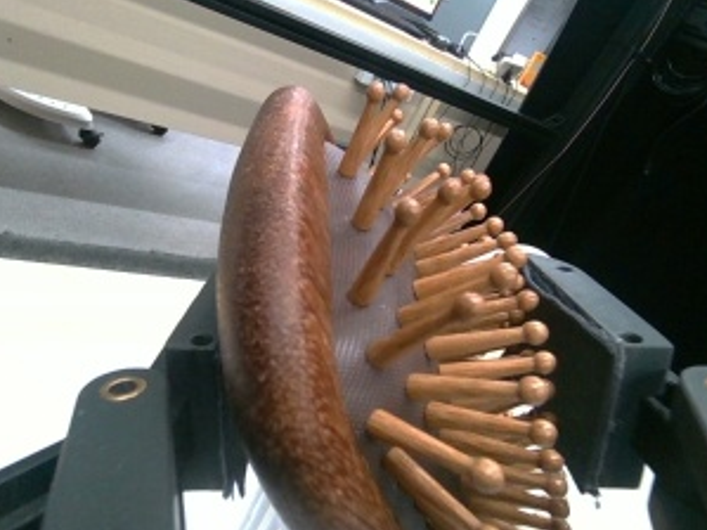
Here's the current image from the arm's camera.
depth at the spot at x=20, y=218 - 1.23 meters
depth at the spot at x=256, y=79 - 1.25 meters
depth at the spot at x=147, y=358 - 0.27 meters
depth at the spot at x=606, y=69 - 1.22 meters
depth at the spot at x=677, y=223 - 1.28 meters
depth at the spot at x=587, y=128 - 1.26 meters
